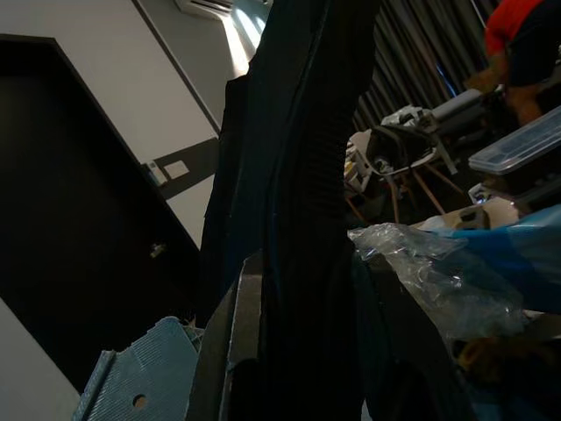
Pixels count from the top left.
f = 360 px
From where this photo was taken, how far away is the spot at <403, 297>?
8.1 centimetres
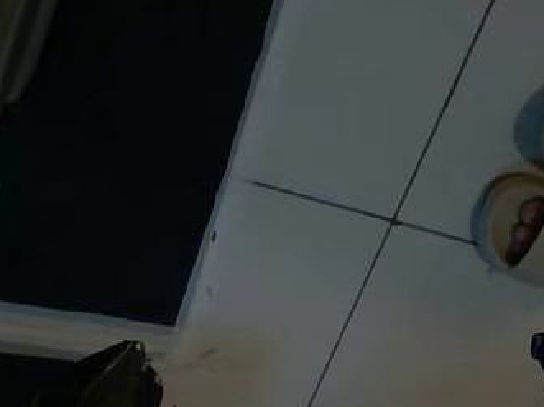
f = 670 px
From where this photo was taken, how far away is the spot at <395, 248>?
69.1 centimetres
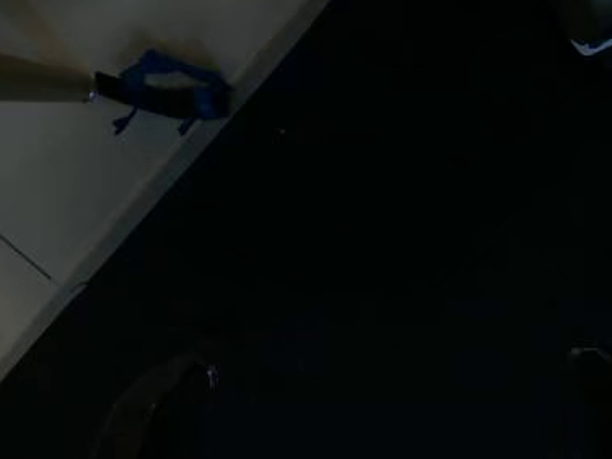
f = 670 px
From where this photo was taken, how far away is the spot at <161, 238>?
35.7 centimetres
